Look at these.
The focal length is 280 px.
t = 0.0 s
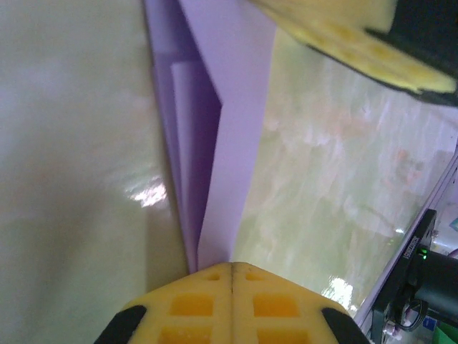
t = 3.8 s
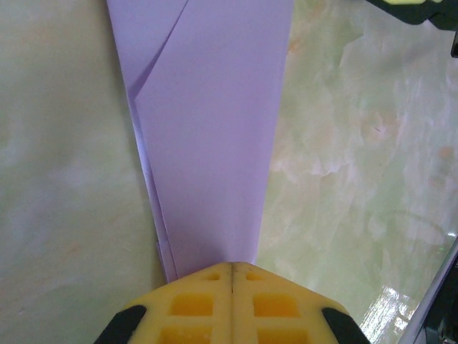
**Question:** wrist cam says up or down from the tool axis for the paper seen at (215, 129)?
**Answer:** The answer is up.

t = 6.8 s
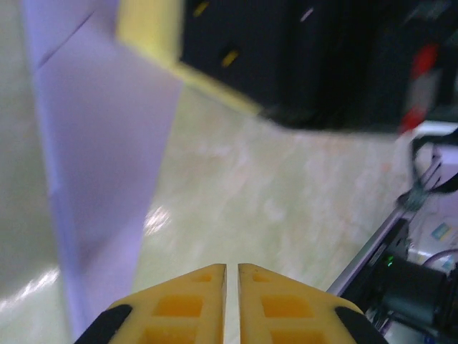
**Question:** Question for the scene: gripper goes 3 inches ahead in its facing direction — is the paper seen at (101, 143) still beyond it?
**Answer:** No

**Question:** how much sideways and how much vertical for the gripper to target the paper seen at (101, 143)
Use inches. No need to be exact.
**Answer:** I'd say 2 inches left and 1 inch up.

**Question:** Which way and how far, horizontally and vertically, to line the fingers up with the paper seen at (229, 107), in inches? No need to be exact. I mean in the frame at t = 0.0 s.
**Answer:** Needs 0 inches left and 2 inches up to point at the paper seen at (229, 107).

